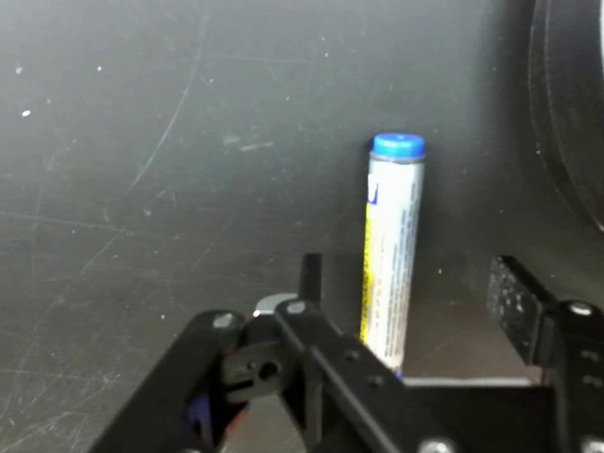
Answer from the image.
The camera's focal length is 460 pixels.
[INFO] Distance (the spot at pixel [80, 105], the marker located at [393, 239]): 114 mm
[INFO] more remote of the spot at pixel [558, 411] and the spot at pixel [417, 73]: the spot at pixel [417, 73]
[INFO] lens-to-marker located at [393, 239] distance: 166 mm
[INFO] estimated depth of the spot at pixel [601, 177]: 134 mm
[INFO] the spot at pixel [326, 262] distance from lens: 180 mm
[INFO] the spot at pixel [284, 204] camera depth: 171 mm
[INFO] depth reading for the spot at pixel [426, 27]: 151 mm
